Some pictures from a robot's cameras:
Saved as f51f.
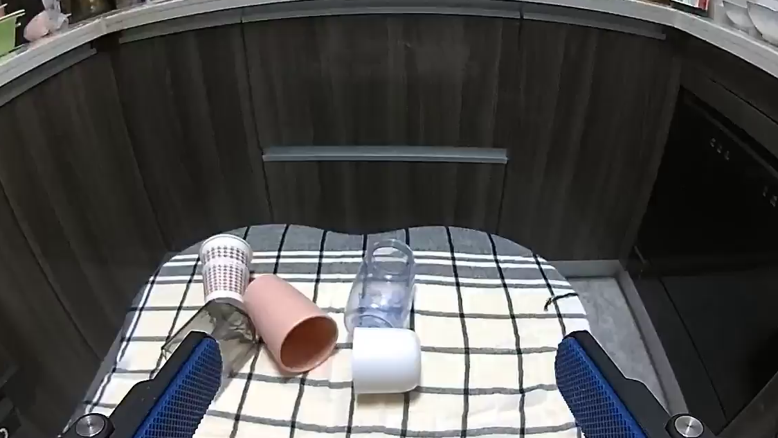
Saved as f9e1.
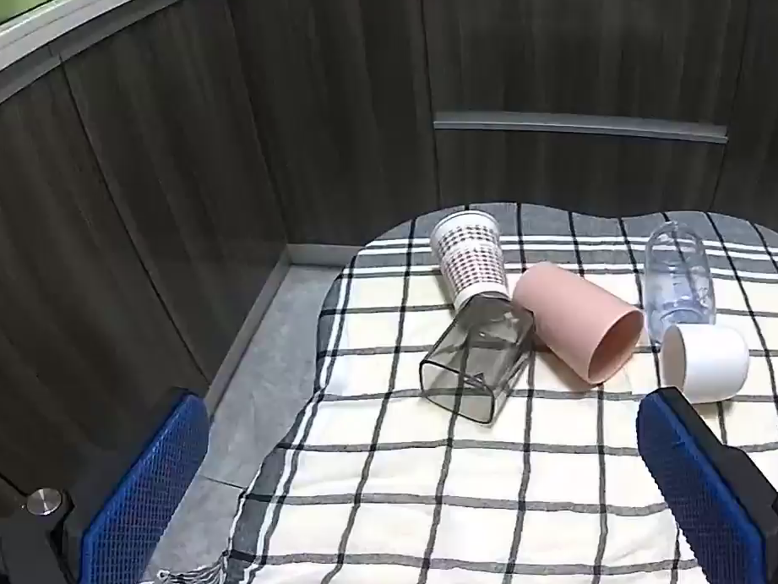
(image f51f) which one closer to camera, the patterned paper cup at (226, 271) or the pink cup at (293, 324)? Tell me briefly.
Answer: Should be the pink cup.
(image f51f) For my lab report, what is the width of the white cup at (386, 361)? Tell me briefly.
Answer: 67 millimetres, roughly.
